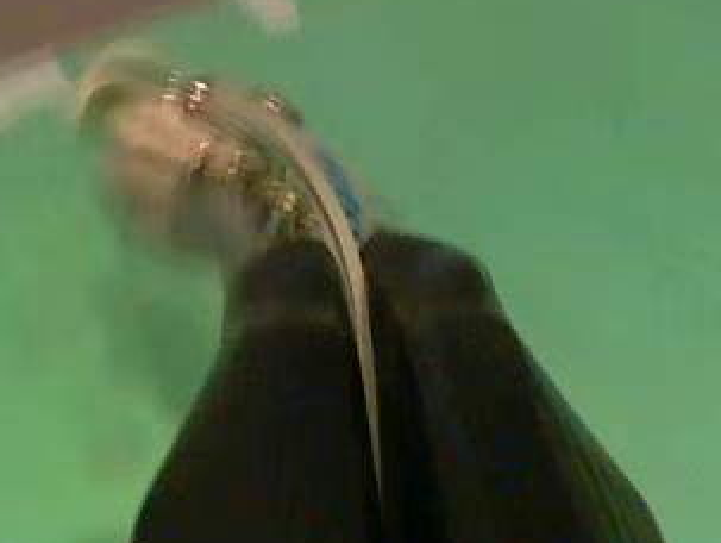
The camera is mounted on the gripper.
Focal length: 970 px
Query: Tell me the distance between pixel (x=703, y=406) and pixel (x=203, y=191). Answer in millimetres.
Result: 157 millimetres
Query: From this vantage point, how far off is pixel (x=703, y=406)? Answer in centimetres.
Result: 24 centimetres
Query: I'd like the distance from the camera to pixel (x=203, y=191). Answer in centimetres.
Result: 13 centimetres
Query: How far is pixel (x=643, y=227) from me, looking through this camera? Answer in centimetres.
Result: 28 centimetres
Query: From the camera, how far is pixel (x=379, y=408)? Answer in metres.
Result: 0.08 metres
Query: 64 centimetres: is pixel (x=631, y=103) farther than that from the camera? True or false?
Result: false
